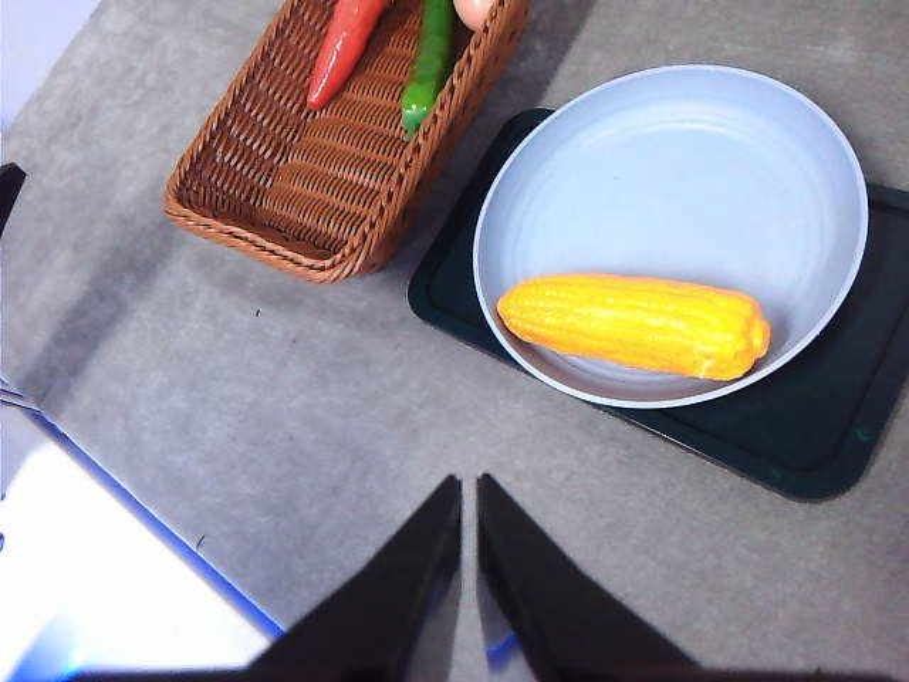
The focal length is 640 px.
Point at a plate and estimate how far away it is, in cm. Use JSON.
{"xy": [681, 157], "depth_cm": 36.6}
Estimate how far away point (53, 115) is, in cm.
67.5
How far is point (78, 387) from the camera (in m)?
0.507
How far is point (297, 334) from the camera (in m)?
0.440
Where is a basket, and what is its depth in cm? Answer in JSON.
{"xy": [340, 172], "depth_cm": 46.2}
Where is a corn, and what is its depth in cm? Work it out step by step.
Position in the image: (631, 324)
Edge pixels: (499, 299), (768, 342)
Size in the image = √((768 − 499)² + (342 − 299)²) = 272 px
Real size ≈ 13.4 cm
Distance from the camera = focal length × real size ÷ size in the image = 640 × 13.4 ÷ 272 = 31.5 cm
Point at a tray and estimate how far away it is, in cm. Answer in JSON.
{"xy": [825, 442], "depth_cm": 29.0}
